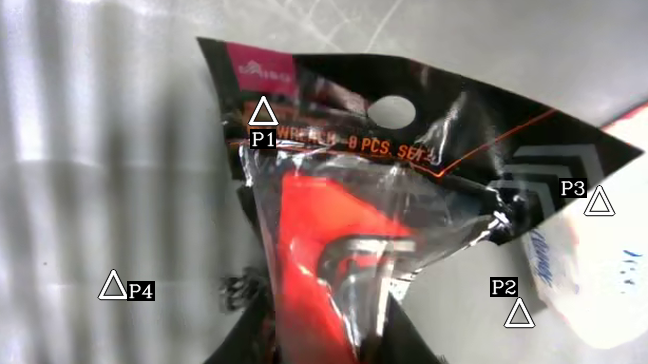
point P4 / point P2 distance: 5.5 inches
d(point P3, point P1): 3.5 inches
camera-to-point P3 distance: 3.4 inches
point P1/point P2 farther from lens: point P2
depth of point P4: 3.8 inches
